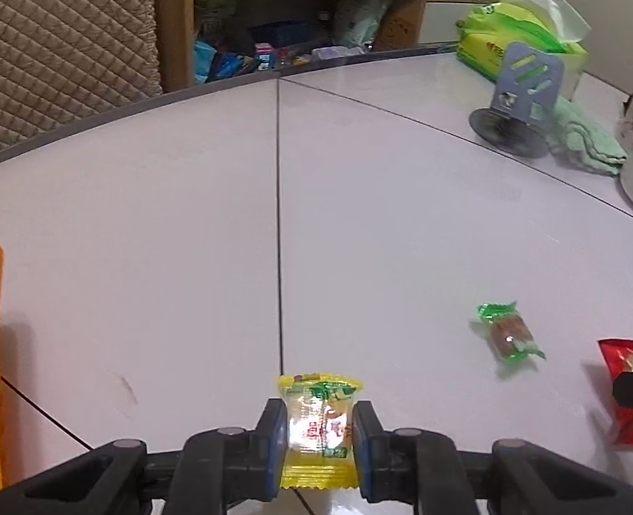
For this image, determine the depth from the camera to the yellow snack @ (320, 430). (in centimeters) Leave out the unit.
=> 15
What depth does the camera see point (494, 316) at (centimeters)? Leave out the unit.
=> 26
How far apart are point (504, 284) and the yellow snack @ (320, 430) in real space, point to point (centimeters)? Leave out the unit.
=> 20
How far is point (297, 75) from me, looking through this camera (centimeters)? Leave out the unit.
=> 48
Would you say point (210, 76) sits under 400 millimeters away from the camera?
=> No.
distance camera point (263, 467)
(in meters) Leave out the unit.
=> 0.10
